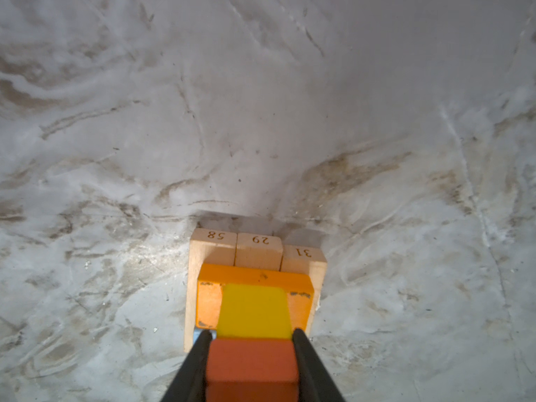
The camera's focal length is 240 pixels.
Question: If someone denied that the tan blocks is farther from the camera than the red block at (252, 370), would they be wrong or right?
Answer: wrong

Question: Suppose you skip the tan blocks except when it is nearer the camera than the red block at (252, 370). Do you skip the tan blocks?
Answer: yes

